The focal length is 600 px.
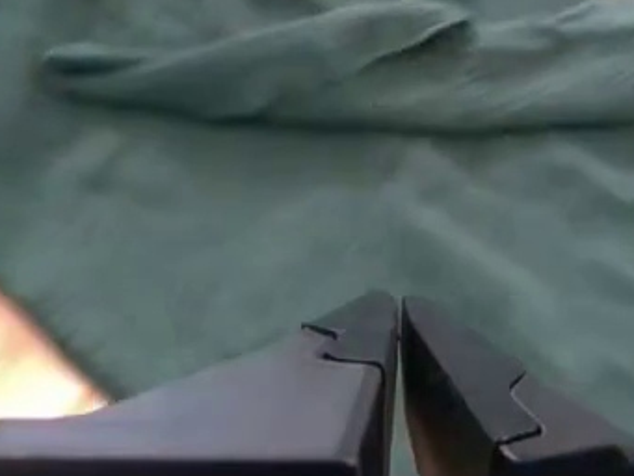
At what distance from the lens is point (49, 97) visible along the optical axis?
301mm

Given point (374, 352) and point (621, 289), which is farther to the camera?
point (621, 289)

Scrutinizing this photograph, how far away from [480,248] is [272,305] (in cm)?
10.4

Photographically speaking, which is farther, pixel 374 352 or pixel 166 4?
pixel 166 4

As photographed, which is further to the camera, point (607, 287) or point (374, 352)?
point (607, 287)

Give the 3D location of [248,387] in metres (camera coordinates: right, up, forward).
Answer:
(-0.007, -0.015, 0.063)

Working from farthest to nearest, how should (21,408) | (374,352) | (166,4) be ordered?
(166,4)
(21,408)
(374,352)

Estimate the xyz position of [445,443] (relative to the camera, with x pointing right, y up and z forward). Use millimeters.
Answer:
(16, -25, 74)

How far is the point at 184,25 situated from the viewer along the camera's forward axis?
331 mm

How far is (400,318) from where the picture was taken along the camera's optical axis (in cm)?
9.6

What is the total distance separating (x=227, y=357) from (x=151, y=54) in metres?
0.16

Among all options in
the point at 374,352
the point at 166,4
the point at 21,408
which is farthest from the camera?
the point at 166,4

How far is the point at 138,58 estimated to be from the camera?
309mm

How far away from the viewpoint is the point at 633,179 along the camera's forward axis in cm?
31.3

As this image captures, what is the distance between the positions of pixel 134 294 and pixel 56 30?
157mm

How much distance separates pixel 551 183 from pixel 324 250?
12.5 centimetres

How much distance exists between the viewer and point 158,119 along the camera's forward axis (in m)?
0.30

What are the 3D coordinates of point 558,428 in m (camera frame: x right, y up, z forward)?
(0.025, -0.019, 0.061)

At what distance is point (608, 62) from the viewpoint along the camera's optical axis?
1.081 ft

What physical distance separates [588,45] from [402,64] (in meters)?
0.11

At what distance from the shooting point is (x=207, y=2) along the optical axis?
0.34 meters

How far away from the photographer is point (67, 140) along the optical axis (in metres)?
0.29
